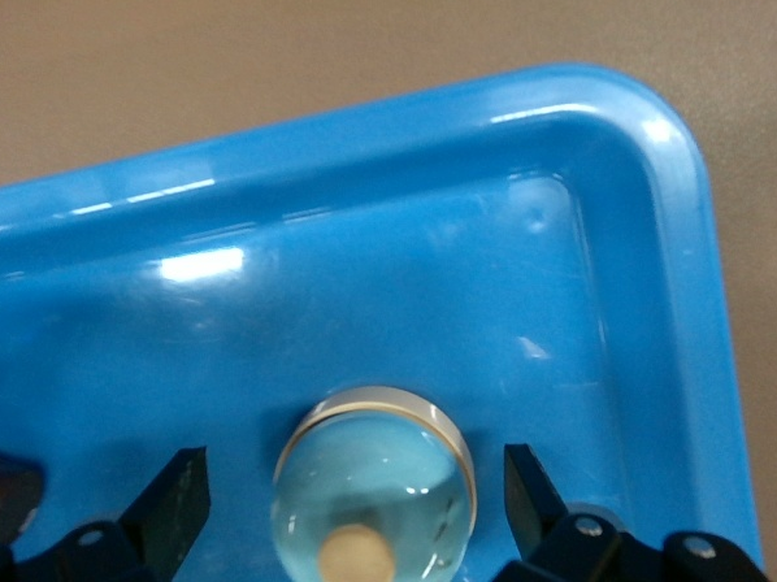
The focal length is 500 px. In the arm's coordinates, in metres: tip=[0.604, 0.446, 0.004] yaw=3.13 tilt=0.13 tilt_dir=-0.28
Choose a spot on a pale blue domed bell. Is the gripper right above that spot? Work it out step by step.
Pale blue domed bell: at (373, 491)
Spot straight below the gripper: (355, 455)
Gap right in the image ≈ 0.011 m
Gap up in the image ≈ 0.004 m
Image right, in the arm's axes = (cos(yaw), sin(yaw)) = (cos(3.13), sin(3.13)) = (-1.000, 0.012)
Image up, in the arm's axes = (-sin(yaw), cos(yaw)) = (-0.012, -1.000)
Move = gap right × image right + gap up × image up = 0.011 × (-1.000, 0.012) + 0.004 × (-0.012, -1.000) = (-0.011, -0.004) m
Target = tip + move = (0.604, 0.446) + (-0.011, -0.004) = (0.593, 0.442) m
Length of the move = √((-0.011)² + (-0.004)²) = 0.012 m
Lined up (within 0.02 m)? 0.012 < 0.02, so yes
